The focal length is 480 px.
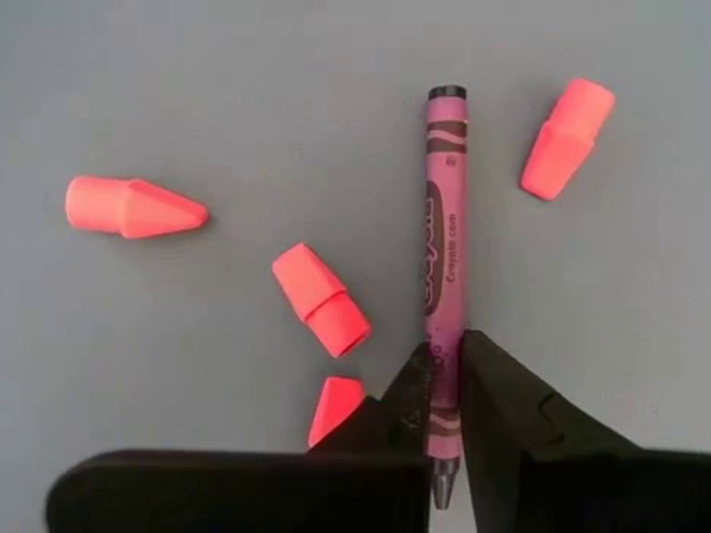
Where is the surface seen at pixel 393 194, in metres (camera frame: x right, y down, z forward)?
(0.009, -0.016, 0.107)

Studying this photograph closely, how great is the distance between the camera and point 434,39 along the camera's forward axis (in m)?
0.106

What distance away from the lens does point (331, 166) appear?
0.348 feet

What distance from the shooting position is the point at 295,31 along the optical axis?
10.4 cm

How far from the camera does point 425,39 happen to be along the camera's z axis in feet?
0.346

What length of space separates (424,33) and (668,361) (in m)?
0.097

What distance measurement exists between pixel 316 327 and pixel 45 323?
5.8 centimetres

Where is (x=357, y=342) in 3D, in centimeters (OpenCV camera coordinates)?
(0.1, 1.7, 10.4)

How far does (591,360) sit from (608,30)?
0.077 metres

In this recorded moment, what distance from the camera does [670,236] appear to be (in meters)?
0.111

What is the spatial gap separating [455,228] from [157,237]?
0.208ft

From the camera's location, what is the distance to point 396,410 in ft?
0.222

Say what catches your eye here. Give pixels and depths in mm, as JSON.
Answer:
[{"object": "grey worktop", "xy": [702, 267], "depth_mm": 112}, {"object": "purple crayon", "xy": [442, 253], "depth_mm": 99}]

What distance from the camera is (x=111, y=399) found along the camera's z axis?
10.7 cm

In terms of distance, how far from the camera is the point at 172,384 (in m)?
0.107
